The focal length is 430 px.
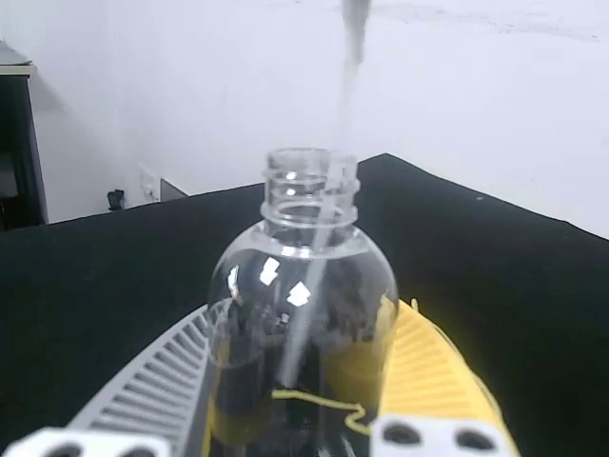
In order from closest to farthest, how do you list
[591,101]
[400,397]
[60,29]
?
[400,397] → [591,101] → [60,29]

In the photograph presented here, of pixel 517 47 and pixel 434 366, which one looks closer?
pixel 434 366

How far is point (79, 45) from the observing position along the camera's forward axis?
1.605 m

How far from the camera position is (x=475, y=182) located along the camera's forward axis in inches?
28.09

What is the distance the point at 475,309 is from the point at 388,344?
32.8 centimetres

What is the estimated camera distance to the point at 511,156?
0.662 meters

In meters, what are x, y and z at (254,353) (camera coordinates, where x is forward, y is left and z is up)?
(0.093, 0.008, -0.028)

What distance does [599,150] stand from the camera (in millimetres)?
575

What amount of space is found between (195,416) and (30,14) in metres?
1.859

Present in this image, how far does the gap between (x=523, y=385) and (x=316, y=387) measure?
0.283m

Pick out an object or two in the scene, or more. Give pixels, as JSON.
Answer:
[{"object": "clear plastic bottle", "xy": [309, 268]}]

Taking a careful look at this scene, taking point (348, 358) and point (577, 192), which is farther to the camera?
point (577, 192)

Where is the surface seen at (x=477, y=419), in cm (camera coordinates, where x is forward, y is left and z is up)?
(7.9, -3.3, -3.6)

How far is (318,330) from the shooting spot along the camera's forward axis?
9.0cm

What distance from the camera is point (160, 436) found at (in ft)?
0.262

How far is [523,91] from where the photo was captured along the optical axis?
2.071ft

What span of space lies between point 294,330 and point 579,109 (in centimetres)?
65.0

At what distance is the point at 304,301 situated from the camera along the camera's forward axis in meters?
0.090
